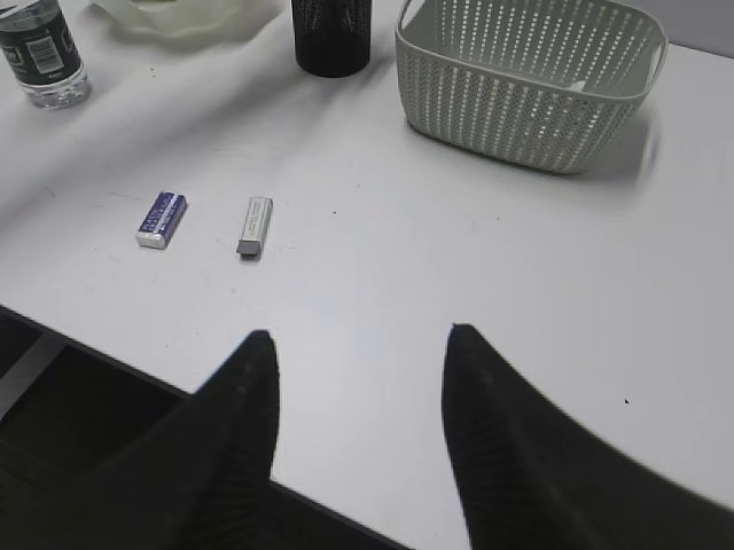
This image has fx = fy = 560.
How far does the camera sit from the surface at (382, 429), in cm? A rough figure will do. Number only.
34
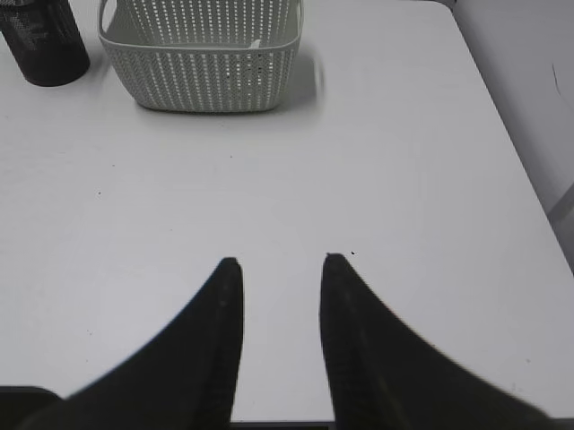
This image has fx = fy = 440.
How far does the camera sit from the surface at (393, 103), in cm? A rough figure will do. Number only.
51
